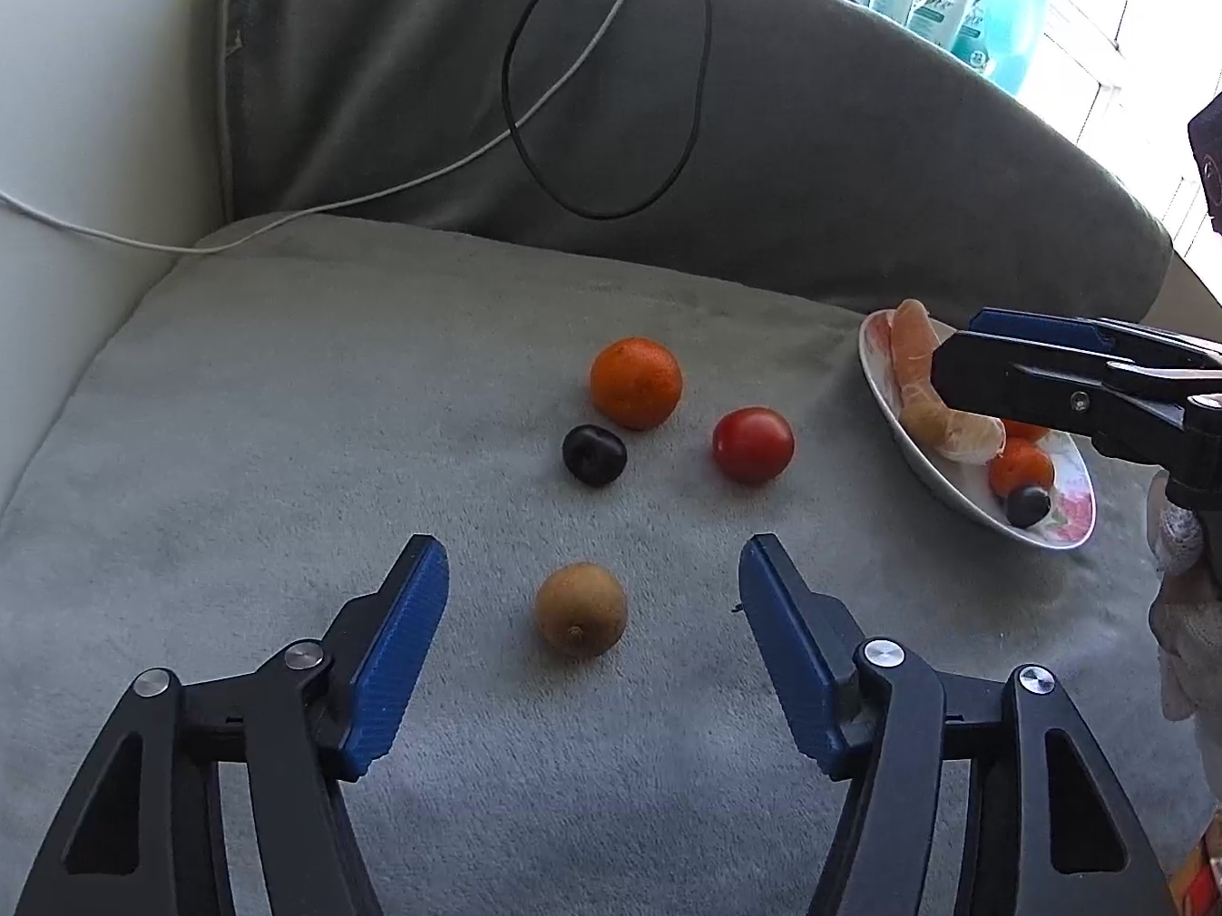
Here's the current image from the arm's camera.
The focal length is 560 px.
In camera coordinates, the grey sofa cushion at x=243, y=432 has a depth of 17.7 cm.
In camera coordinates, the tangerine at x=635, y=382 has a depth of 21.2 cm.
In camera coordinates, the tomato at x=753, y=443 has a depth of 20.7 cm.
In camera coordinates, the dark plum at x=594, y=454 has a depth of 19.5 cm.
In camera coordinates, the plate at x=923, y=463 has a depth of 20.3 cm.
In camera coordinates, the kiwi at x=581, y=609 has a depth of 14.2 cm.
